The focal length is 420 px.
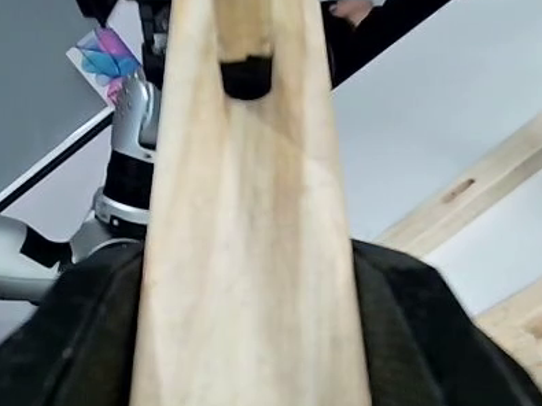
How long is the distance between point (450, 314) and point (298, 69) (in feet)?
0.21

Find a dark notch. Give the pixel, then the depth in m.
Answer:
[246,74], 0.091 m

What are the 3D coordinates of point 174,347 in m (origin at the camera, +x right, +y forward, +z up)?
(-0.017, 0.071, -0.026)

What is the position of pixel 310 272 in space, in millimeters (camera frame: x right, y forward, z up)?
(8, 79, -13)

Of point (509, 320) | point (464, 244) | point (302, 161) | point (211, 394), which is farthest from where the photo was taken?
point (464, 244)

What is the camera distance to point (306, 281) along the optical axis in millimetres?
78

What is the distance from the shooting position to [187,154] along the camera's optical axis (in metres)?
0.09

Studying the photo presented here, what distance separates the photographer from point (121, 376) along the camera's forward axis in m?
0.07

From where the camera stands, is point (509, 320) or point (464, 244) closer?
point (509, 320)

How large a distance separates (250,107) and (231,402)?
0.203 ft

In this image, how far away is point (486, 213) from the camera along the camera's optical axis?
0.34 meters

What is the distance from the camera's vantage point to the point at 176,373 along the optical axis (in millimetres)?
69

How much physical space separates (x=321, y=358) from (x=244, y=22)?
63mm

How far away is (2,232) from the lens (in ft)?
1.10

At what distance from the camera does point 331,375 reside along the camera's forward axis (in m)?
0.07

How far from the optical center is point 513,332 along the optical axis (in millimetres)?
224

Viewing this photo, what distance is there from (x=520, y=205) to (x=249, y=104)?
294 mm

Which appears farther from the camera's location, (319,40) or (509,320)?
(509,320)
